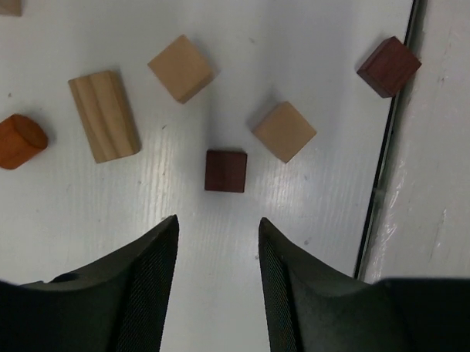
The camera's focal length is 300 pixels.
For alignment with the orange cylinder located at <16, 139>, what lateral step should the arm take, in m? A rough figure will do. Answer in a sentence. Relative to the jaws, the side-to-side position of the orange cylinder located at <16, 139> is 0.14 m to the left.
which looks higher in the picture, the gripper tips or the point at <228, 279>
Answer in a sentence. In the picture, the gripper tips appear higher than the point at <228, 279>.
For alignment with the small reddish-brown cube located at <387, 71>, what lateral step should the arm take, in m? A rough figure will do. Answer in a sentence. Relative to the jaws, the side-to-side position of the small reddish-brown cube located at <387, 71> is 0.11 m to the right.
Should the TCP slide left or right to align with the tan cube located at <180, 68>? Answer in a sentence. Horizontally, the tan cube located at <180, 68> is offset from the gripper to the left.
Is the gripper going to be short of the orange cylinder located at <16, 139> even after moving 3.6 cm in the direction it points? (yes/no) Yes.
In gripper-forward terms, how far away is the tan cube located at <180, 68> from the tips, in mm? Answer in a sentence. In the pointing direction, the distance still to close between the jaws and the tan cube located at <180, 68> is 96 mm.
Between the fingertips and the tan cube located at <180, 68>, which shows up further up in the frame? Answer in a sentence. The tan cube located at <180, 68> is further up in the frame.
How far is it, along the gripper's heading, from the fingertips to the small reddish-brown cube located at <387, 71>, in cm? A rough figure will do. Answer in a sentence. The small reddish-brown cube located at <387, 71> lies ahead of the gripper tips, along the gripper axis, by 11 cm.
